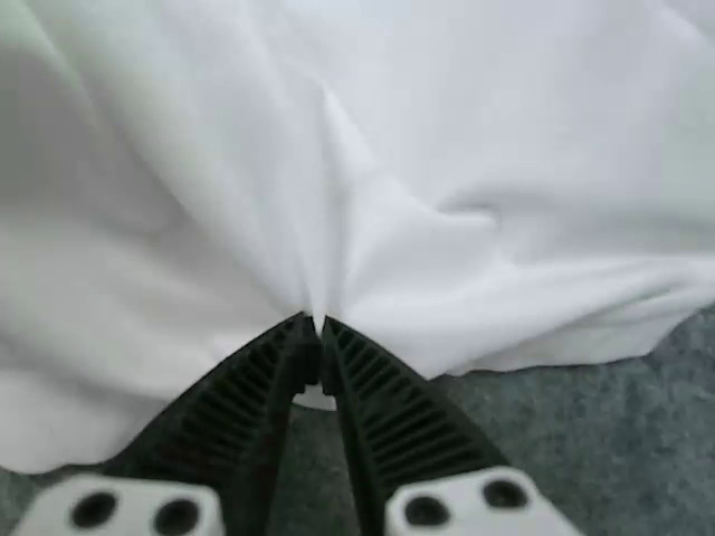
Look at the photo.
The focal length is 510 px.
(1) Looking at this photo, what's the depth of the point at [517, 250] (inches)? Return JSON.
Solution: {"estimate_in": 6.0}
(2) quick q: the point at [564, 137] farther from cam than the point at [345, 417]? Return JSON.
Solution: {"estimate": true}
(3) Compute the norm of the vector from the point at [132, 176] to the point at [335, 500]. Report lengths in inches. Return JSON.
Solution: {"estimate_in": 4.4}
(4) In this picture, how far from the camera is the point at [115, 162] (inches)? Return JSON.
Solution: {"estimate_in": 5.4}
